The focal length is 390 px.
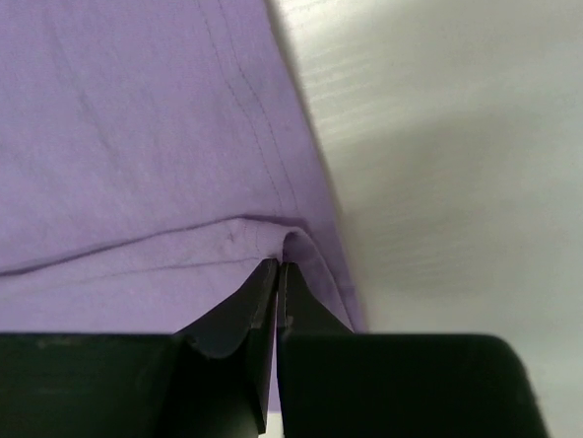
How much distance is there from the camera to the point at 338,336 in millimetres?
35

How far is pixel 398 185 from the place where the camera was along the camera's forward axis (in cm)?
14.1

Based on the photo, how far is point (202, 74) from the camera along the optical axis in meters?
0.131

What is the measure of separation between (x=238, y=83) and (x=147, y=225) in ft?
0.255

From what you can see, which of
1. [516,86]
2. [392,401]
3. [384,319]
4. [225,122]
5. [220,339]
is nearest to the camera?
[392,401]

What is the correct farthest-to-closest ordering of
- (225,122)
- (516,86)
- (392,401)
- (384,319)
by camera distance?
(384,319) → (225,122) → (516,86) → (392,401)

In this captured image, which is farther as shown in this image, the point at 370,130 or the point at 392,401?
the point at 370,130

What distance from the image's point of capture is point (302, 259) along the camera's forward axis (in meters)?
0.160

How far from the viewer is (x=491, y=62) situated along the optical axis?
0.115m

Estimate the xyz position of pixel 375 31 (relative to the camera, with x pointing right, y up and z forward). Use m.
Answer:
(0.025, 0.056, 0.116)

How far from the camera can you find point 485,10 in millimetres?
109

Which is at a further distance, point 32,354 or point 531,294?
point 531,294

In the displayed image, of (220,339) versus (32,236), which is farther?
(32,236)

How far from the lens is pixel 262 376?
0.101 m

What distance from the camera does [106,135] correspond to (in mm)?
148

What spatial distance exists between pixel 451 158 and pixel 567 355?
0.370 feet

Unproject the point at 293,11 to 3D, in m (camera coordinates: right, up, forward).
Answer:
(0.001, 0.062, 0.117)

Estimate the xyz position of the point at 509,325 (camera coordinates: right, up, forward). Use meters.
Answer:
(0.095, -0.046, 0.165)

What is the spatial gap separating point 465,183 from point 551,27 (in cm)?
5.1

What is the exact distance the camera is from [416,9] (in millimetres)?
112

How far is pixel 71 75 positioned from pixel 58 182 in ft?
0.159

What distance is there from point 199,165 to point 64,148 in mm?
56

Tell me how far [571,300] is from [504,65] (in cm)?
10.0
